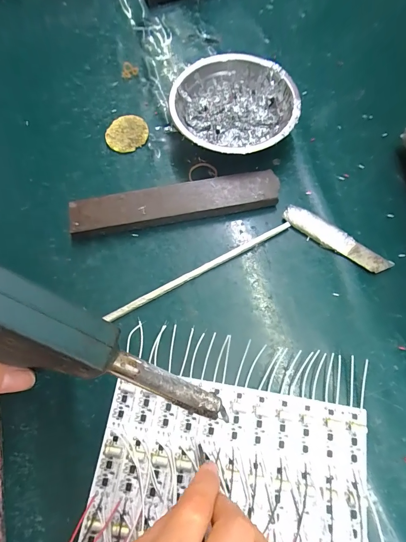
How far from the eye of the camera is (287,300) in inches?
10.73

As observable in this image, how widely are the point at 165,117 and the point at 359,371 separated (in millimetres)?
316

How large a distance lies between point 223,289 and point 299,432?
0.13 m

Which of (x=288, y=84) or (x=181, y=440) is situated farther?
(x=288, y=84)

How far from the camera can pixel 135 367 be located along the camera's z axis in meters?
0.17

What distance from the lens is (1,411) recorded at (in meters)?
0.25

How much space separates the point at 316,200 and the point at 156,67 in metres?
0.25

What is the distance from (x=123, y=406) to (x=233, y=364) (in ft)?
0.31

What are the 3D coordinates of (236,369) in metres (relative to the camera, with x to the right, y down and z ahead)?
(0.027, 0.080, 0.250)

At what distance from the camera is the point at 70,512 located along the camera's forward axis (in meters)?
0.22

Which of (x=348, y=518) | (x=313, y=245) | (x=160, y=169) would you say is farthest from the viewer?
(x=160, y=169)

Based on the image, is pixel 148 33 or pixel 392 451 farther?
pixel 148 33

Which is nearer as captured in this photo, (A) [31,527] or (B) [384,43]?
(A) [31,527]

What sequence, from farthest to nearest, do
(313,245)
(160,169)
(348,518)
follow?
(160,169), (313,245), (348,518)

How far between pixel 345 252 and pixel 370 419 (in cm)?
13.9

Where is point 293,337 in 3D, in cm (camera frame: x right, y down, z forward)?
(7.7, 5.6, 26.3)

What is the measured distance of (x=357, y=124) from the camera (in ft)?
1.09

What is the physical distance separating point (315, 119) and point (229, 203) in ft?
0.49

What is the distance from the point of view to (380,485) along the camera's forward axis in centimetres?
22.4

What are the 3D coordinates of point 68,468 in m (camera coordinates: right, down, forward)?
(-0.101, 0.148, 0.230)

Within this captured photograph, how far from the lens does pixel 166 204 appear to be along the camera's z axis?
0.954ft

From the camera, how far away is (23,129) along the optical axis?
0.37 meters

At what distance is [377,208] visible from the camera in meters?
0.30
